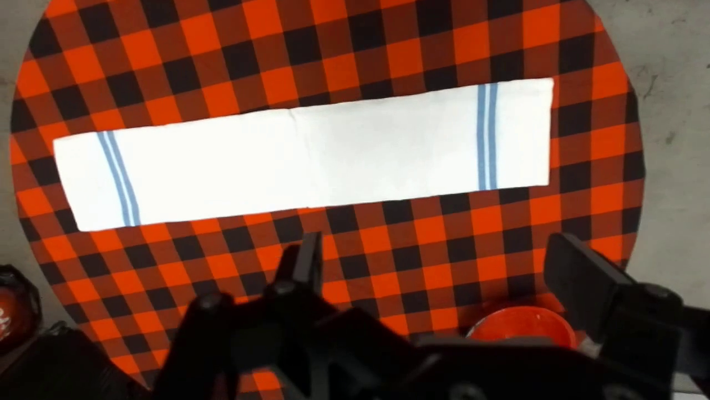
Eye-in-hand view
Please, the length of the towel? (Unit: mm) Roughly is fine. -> Roughly 678 millimeters.
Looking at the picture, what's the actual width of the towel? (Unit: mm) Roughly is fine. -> Roughly 142 millimeters.
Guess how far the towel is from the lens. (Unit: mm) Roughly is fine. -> Roughly 543 millimeters.
